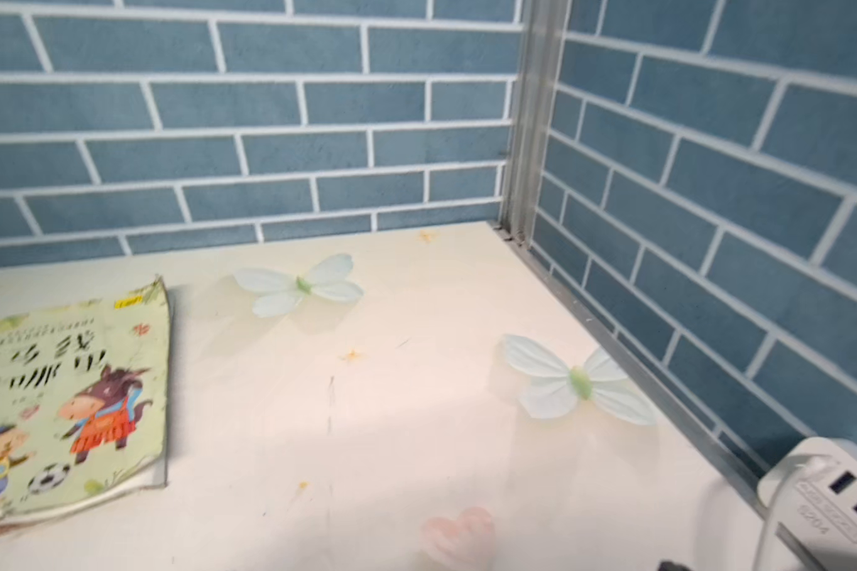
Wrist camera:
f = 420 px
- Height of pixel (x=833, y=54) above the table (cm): 19.0
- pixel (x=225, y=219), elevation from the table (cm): 2.2
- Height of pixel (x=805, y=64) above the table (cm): 18.5
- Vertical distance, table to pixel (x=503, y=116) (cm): 11.1
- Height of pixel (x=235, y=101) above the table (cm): 12.2
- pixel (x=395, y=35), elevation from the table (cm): 17.4
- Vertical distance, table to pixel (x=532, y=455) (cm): 0.0
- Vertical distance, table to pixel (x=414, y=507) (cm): 0.0
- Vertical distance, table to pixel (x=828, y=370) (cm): 5.3
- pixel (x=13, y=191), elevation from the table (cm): 5.5
